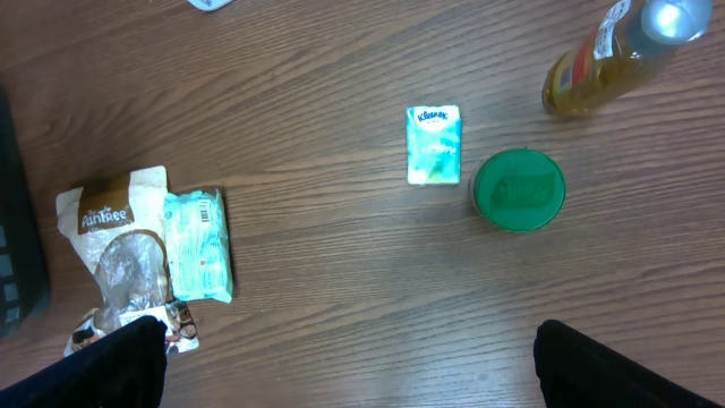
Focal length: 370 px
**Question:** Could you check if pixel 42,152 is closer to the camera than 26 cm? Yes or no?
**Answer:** no

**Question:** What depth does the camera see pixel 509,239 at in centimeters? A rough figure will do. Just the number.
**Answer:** 37

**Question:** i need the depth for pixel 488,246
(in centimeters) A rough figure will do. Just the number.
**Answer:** 37

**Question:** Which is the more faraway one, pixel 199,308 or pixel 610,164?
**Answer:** pixel 199,308

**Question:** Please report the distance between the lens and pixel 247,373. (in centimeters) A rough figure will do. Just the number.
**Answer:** 44

